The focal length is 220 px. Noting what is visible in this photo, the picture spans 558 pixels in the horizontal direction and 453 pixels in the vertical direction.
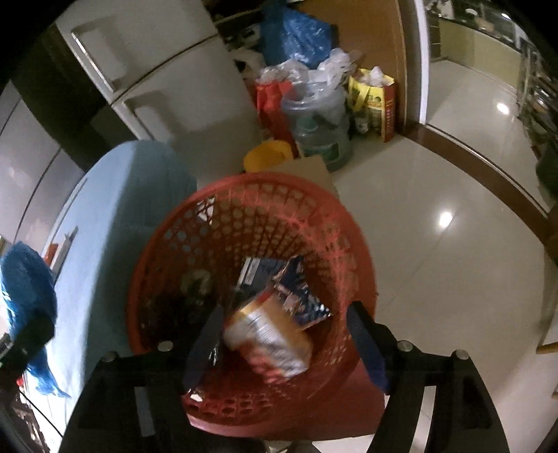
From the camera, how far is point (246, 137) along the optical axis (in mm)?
932

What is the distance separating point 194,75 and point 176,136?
269mm

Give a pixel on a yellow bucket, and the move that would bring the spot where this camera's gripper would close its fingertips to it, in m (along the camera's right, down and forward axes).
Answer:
[269,155], offset (-0.053, -0.402, 0.685)

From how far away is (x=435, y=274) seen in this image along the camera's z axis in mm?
594

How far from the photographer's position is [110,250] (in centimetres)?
17.3

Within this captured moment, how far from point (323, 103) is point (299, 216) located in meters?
0.657

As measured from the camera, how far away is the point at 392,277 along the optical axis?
2.113 feet

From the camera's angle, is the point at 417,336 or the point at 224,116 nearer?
the point at 417,336

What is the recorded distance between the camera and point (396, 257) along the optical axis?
0.670m

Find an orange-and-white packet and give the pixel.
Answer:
(272, 338)

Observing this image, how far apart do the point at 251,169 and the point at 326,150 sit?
319 mm

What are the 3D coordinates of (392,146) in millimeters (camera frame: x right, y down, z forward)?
(556, -502, 897)

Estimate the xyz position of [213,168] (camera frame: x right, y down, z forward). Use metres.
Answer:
(-0.325, -0.367, 0.934)

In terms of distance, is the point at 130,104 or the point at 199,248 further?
the point at 130,104

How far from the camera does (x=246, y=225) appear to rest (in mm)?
267

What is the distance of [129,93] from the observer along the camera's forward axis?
0.479m

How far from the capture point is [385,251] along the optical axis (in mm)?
694

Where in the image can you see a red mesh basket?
(314, 223)

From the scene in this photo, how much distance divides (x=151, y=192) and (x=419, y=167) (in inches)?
40.57

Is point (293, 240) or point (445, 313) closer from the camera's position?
point (293, 240)
